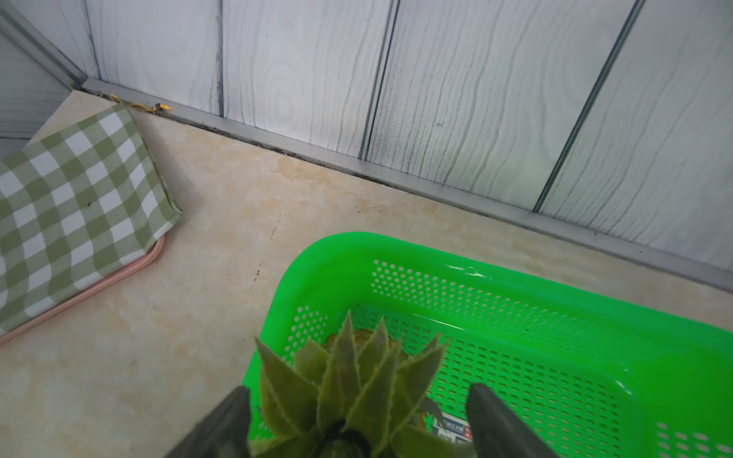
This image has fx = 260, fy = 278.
<question>Looking at the image, how far left or right of the fingertips is the green perforated basket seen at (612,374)?</question>
<answer>24.1 centimetres to the right</answer>
<question>Looking at the image, how far left or right of the fingertips is the green checked cloth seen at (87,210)?</question>
<answer>34.7 centimetres to the left</answer>
<question>Looking at the image, how far left or right of the fingertips is the pink tray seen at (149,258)?</question>
<answer>24.8 centimetres to the left</answer>
